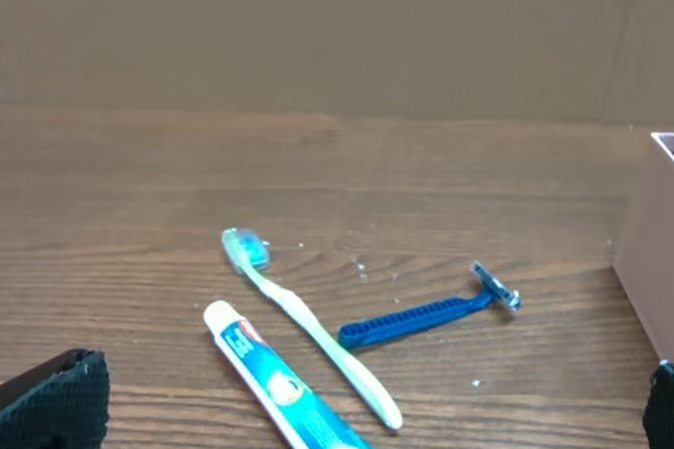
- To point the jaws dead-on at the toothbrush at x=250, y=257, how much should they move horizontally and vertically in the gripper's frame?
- The in-plane displacement from the gripper axis to the toothbrush at x=250, y=257 amounts to 8.3 cm to the left and 14.0 cm down.
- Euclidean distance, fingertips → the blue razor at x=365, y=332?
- The fingertips are 23.2 cm from the blue razor at x=365, y=332.
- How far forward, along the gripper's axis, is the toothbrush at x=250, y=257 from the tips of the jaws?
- The toothbrush at x=250, y=257 is 24.9 cm ahead.
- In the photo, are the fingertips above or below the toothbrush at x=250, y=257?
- The fingertips appear below the toothbrush at x=250, y=257 in the photo.
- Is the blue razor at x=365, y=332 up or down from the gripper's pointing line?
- To aim directly at the blue razor at x=365, y=332, the end effector must shift, in its own frame, down.
